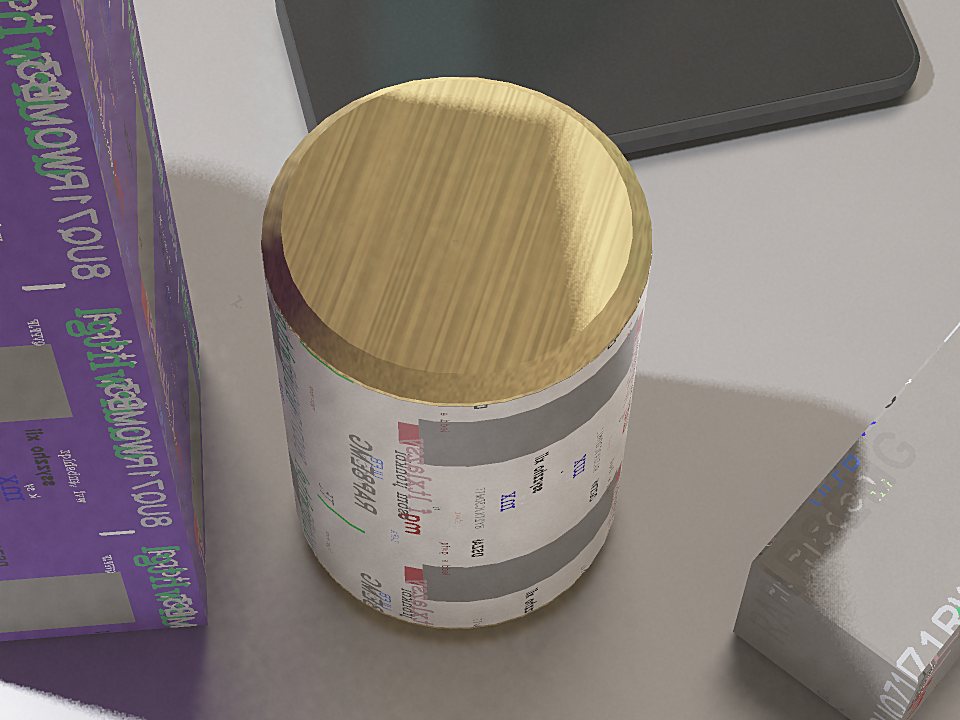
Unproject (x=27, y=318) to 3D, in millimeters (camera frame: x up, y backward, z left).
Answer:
(7, -377, 77)

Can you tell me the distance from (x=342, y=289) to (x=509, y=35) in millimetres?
177

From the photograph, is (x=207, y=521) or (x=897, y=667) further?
(x=207, y=521)

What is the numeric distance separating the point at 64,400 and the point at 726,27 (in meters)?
0.237

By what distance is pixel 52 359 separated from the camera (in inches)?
15.35

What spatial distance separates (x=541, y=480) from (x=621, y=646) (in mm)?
71

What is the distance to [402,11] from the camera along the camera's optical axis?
0.572 meters

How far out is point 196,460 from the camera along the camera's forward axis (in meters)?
0.495

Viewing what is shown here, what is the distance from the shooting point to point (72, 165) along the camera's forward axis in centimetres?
34.1

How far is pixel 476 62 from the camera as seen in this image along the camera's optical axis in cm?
56.4

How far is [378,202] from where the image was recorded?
41.9 centimetres

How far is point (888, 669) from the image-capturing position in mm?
454

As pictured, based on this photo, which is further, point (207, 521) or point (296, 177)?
point (207, 521)

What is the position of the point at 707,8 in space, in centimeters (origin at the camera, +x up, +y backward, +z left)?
(9.1, -57.4, -5.9)

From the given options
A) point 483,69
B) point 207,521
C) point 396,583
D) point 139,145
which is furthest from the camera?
point 483,69

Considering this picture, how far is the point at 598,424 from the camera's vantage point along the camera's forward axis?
43.5 centimetres

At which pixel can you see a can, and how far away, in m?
(456, 344), 0.404 m

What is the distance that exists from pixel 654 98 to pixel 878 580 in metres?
0.154
